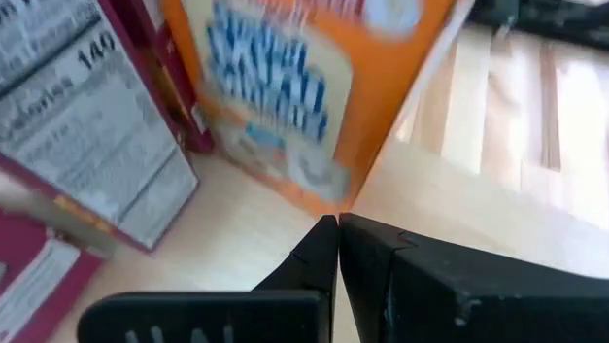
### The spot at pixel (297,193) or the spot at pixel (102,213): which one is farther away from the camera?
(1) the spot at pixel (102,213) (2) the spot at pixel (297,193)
2

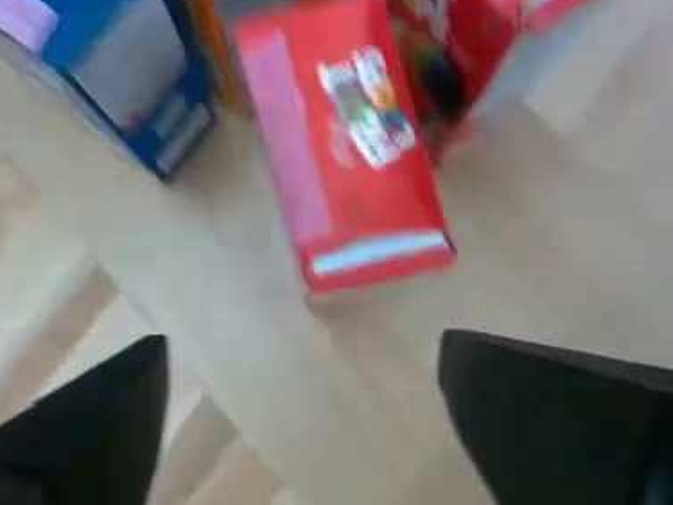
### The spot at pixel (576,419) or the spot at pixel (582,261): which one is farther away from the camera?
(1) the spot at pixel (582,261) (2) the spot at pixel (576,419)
1

